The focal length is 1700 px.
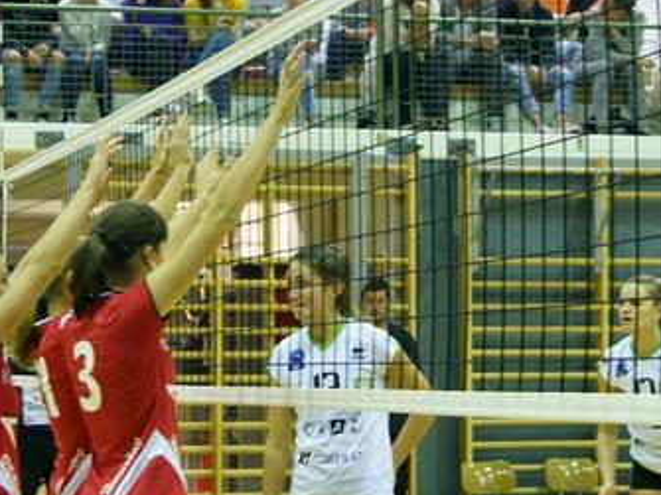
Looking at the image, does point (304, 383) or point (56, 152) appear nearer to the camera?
point (304, 383)

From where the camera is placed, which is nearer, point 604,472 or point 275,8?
point 604,472

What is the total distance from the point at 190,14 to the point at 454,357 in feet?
11.5

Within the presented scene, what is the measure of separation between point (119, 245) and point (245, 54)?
2.18 metres

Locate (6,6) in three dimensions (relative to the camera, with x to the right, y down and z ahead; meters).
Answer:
(-2.41, -1.79, 12.64)

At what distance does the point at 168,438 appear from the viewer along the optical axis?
14.9ft

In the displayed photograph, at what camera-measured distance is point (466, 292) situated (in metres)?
12.7

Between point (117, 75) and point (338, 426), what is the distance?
769 cm

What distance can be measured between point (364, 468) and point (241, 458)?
808 centimetres

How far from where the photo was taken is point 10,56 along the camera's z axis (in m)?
13.0

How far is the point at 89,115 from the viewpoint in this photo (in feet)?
42.6

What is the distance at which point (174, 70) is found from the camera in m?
13.3

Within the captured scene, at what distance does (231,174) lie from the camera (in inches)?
175

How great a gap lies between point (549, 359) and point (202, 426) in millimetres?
2742

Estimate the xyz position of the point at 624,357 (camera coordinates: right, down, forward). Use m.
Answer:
(1.22, 0.46, 7.08)

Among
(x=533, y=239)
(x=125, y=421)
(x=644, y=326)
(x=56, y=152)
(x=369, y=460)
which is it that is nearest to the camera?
(x=125, y=421)

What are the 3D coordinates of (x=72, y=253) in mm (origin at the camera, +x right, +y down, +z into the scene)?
(-723, 16, 4730)

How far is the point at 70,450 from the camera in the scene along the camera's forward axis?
522 centimetres

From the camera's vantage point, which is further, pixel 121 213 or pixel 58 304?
pixel 58 304

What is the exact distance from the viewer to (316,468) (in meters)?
5.88

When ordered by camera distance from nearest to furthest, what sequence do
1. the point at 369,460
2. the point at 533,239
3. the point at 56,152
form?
the point at 369,460
the point at 56,152
the point at 533,239

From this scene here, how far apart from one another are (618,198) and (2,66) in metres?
4.88

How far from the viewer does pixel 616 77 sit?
9.97 m
